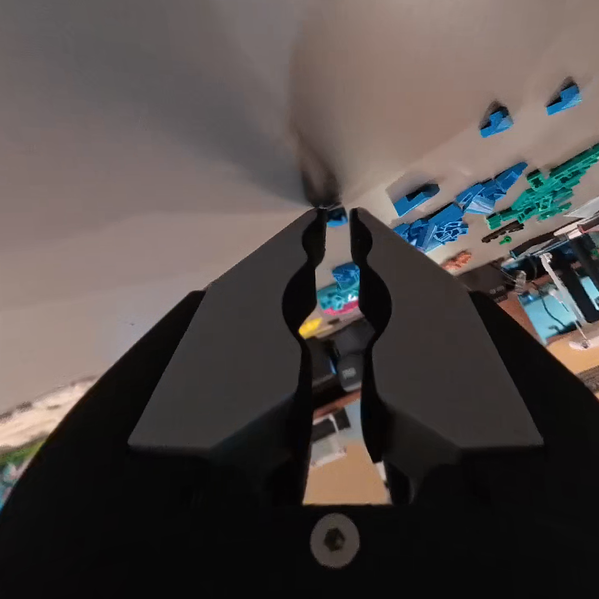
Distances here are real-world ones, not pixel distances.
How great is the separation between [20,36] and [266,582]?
0.07 meters

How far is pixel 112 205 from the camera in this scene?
0.336 feet

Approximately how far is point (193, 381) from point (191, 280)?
103 mm

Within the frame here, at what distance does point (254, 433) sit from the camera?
0.234 feet

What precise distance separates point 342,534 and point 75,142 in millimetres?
77

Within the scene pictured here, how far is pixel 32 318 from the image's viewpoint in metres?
0.15

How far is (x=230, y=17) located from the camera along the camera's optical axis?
2.45 inches

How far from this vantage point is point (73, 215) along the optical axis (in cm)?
10.1

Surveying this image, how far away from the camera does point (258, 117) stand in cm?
8.8

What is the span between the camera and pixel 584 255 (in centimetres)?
83.7

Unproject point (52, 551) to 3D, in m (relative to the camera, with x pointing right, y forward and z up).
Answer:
(-0.030, 0.060, -0.031)

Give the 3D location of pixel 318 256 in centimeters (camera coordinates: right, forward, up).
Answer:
(0.7, 12.6, 1.4)

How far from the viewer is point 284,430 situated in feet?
0.25

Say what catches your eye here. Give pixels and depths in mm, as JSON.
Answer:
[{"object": "tabletop", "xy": [164, 21], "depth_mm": 59}]
